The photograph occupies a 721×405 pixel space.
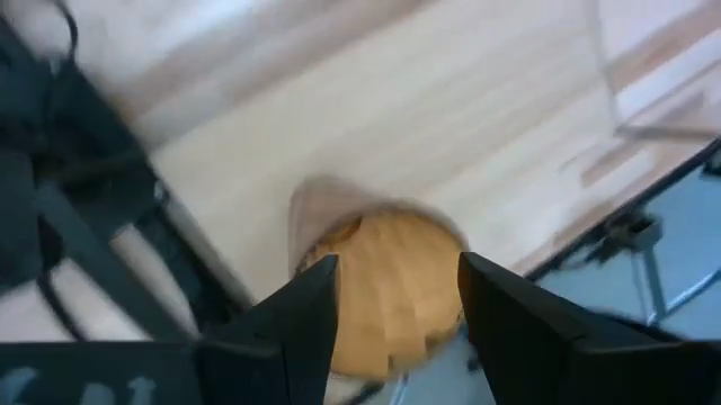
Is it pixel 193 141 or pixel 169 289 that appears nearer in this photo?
pixel 193 141

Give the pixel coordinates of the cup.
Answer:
[388, 298]

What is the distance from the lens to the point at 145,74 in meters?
0.292

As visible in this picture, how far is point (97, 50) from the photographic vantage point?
279 millimetres

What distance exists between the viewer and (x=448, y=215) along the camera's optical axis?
357 mm

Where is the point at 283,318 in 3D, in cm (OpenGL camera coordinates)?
(-1.5, -2.0, -6.6)

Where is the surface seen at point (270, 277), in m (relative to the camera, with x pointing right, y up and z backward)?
(-0.081, -0.062, -0.318)

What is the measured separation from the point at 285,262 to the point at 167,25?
0.215 m

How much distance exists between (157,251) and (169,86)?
13.7 centimetres

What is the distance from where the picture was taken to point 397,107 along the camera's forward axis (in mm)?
313

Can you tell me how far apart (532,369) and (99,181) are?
0.312 meters

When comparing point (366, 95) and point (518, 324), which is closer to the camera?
point (518, 324)

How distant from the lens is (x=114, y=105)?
0.291 m

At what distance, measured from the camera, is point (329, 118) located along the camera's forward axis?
0.299 m

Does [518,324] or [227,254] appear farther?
[227,254]

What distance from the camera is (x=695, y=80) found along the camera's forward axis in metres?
0.457

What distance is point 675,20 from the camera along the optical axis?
16.79 inches

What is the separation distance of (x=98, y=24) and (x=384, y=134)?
0.778 ft
